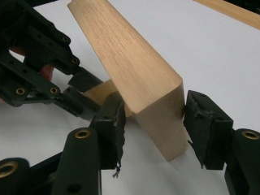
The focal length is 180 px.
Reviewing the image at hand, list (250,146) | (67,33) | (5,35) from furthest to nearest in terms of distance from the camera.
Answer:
(67,33) > (5,35) > (250,146)

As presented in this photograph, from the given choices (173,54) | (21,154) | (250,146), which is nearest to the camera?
(250,146)

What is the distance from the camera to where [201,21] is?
1.099 feet

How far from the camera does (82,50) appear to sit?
0.296m

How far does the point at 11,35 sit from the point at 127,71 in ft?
0.372

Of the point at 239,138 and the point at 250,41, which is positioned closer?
the point at 239,138

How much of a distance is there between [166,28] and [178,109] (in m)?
0.273

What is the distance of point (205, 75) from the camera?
0.246m

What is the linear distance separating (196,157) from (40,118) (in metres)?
0.184

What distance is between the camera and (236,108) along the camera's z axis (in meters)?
0.210

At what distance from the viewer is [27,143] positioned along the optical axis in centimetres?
19.8

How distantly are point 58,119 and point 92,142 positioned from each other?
0.550 feet

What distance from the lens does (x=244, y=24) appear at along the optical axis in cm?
32.0

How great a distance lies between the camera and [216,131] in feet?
0.230

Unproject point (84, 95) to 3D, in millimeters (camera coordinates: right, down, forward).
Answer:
(-44, -2, 174)

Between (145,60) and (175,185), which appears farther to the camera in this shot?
(175,185)

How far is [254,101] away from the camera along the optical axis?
215 millimetres

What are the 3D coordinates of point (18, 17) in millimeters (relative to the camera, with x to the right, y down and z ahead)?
(-90, -65, 147)

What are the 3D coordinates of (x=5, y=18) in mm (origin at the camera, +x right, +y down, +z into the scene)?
(-96, -61, 140)

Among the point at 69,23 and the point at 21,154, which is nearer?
the point at 21,154

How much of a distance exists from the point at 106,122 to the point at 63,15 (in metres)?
0.376

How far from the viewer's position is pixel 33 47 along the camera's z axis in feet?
0.525

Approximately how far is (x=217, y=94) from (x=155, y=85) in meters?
0.175
